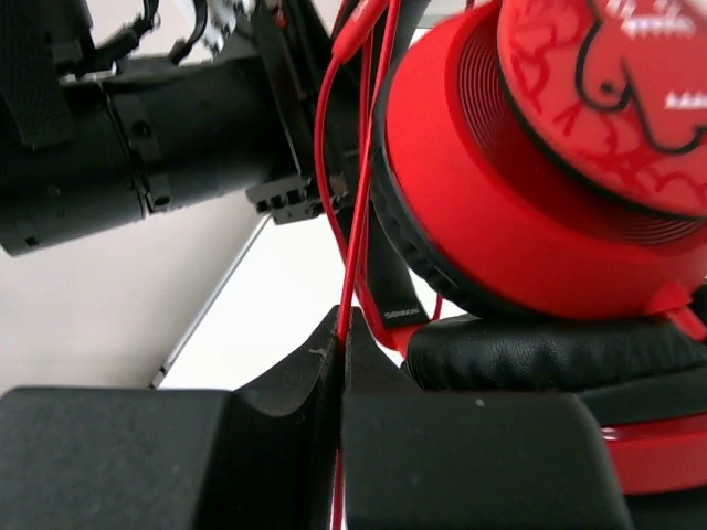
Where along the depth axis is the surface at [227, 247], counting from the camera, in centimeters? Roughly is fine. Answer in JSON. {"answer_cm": 66}
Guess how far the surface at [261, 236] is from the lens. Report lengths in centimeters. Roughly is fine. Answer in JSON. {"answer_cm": 62}
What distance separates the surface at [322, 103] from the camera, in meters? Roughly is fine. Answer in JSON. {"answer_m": 0.17}
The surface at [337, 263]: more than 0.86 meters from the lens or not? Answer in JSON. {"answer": false}
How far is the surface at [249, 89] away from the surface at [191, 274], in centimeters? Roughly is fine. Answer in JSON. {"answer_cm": 52}
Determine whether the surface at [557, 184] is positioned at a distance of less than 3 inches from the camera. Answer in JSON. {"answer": false}
